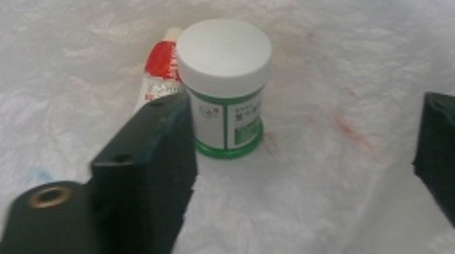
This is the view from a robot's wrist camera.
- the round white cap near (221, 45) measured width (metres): 0.04
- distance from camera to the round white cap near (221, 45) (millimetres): 164
